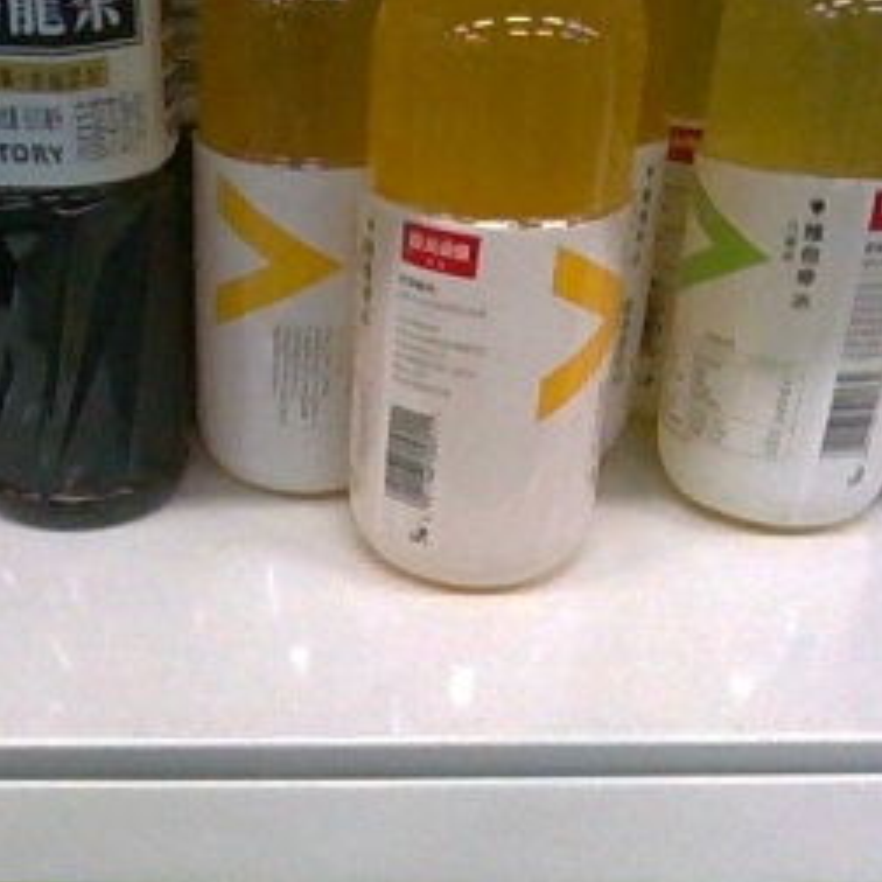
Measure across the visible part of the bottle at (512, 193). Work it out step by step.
Real size ≈ 5.9 cm
Edges: (373, 185), (628, 200)
Apparent size = √((628 - 373)² + (200 - 185)²) = 255 px
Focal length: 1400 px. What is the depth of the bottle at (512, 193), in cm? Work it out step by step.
Distance from the camera = focal length × real size / apparent size = 1400 × 5.9 / 255 = 32.4 cm
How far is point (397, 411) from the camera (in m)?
0.34
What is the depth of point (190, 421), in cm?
43.3
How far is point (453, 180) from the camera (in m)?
0.31
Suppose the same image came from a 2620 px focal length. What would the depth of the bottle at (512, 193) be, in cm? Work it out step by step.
Distance from the camera = focal length × real size / apparent size = 2620 × 5.9 / 255 = 60.6 cm
